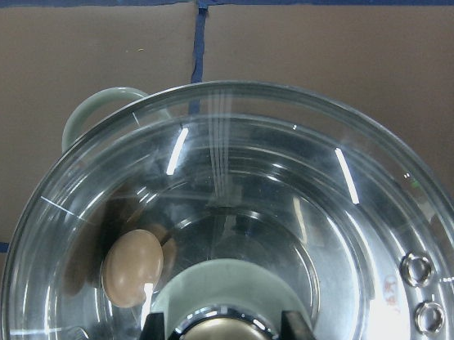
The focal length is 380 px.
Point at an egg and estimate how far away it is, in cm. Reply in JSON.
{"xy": [132, 265], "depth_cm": 27.0}
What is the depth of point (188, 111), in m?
0.21
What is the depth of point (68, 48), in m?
0.36
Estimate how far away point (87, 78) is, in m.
0.36
